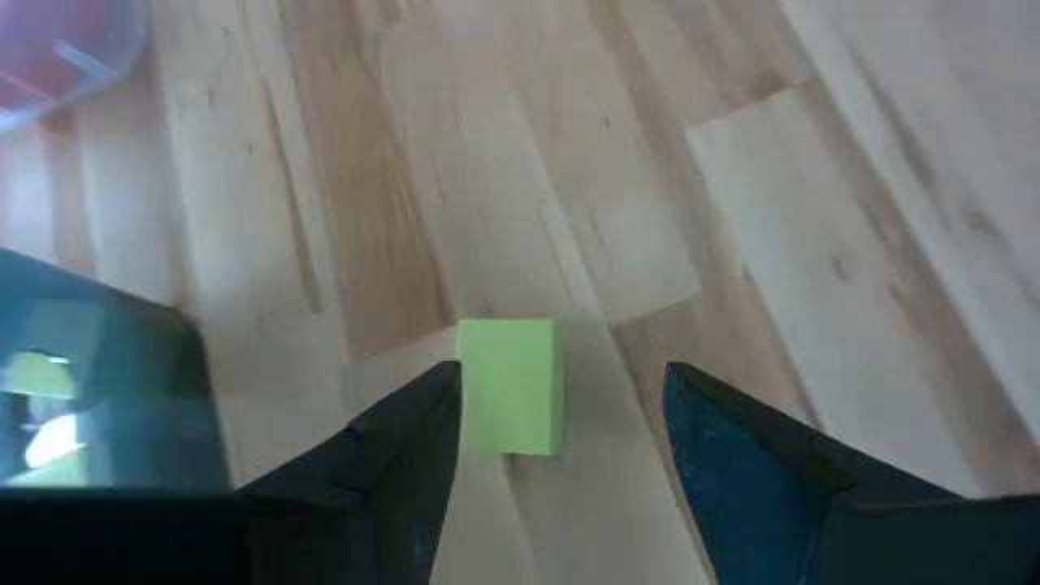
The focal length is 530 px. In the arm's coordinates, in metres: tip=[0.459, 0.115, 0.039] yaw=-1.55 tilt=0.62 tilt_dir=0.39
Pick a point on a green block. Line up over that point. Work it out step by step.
Green block: at (511, 350)
Spot straight below the gripper: (601, 398)
Offset right in the picture ≈ -0.022 m
Offset up in the picture ≈ 0.012 m
Picture right, in the arm's axes = (cos(yaw), sin(yaw)) = (cos(-1.55), sin(-1.55)) = (0.021, -1.000)
Picture up, in the arm's axes = (-sin(yaw), cos(yaw)) = (1.000, 0.021)
Move = offset right · picture right + offset up · picture up = -0.022 · (0.021, -1.000) + 0.012 · (1.000, 0.021) = (0.012, 0.022) m
Goal = tip + move = (0.459, 0.115) + (0.012, 0.022) = (0.471, 0.137) m
Distance to move = √(0.012² + 0.022²) = 0.025 m
Lined up to begin with (within 0.02 m)? 0.025 ≥ 0.02, so no
